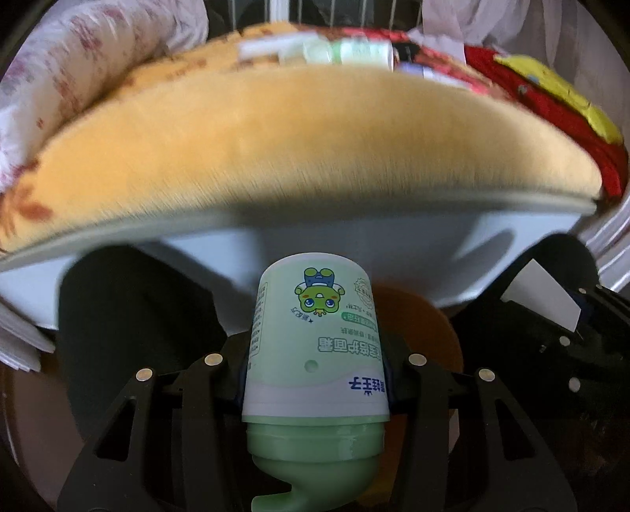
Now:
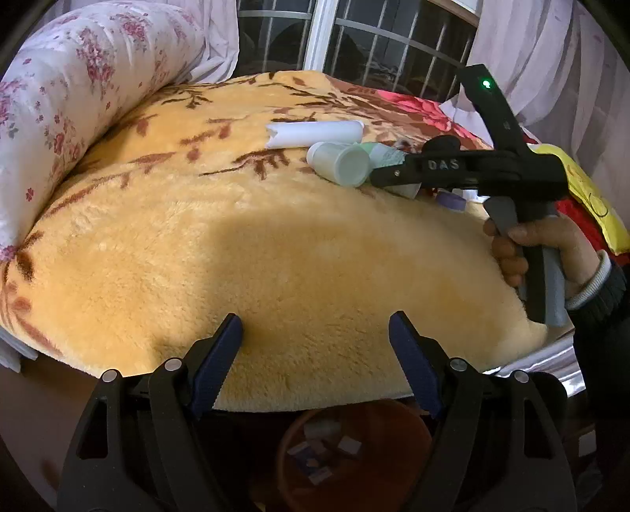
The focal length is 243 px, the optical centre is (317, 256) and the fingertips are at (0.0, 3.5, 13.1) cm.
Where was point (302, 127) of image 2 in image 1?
[264, 42]
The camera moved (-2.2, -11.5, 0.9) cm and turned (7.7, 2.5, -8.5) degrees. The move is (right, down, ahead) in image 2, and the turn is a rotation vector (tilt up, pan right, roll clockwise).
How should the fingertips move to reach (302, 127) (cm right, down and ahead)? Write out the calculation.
In image 1: (264, 42)
Lens distortion: too large to triangulate
Depth ≈ 24.7 cm
Right of the camera ≈ -1.6 cm
Down from the camera ≈ -14.6 cm
Offset = (right, down, depth) - fingertips = (-1.6, -14.6, 24.7) - (0.0, 3.5, 13.1) = (-1.6, -18.1, 11.6) cm
Is that point where the fingertips would close? no
